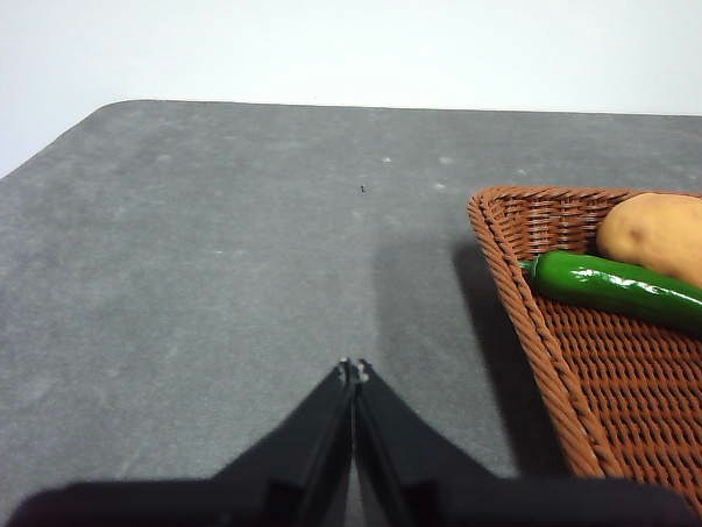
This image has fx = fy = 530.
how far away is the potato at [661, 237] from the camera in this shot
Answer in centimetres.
About 31.7 centimetres
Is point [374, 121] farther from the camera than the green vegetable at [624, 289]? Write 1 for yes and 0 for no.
1
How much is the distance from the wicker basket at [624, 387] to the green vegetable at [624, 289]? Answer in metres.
About 0.066 metres
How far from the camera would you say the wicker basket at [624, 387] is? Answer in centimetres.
About 28.0 centimetres
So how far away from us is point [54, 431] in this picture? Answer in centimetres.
About 25.8 centimetres
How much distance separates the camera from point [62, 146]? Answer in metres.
About 0.585 metres
